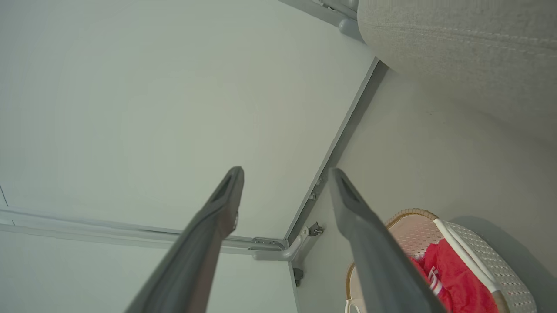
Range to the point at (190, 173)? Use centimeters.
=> 82.2 cm
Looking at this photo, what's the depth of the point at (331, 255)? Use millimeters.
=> 815 mm
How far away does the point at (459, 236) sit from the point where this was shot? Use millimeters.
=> 303 mm
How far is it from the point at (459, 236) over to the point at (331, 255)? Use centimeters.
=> 57.9 cm
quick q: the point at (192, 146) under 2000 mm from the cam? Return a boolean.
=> true
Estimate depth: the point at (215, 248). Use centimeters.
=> 7.7 cm
